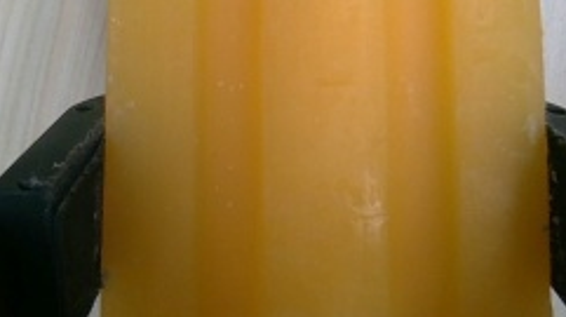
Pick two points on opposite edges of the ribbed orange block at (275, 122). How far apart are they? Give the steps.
Real size ≈ 6.5 cm
Edges: (106, 122), (541, 122)
Size in pixels = 541 - 106 = 435 px
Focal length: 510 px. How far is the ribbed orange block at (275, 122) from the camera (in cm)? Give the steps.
Distance = focal length × real size / size in pixels = 510 × 6.5 / 435 = 7.6 cm
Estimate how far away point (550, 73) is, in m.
0.185
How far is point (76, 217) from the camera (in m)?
0.070
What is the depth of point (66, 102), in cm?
19.8
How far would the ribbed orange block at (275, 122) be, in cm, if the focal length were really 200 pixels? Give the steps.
Distance = focal length × real size / size in pixels = 200 × 6.5 / 435 = 3.0 cm
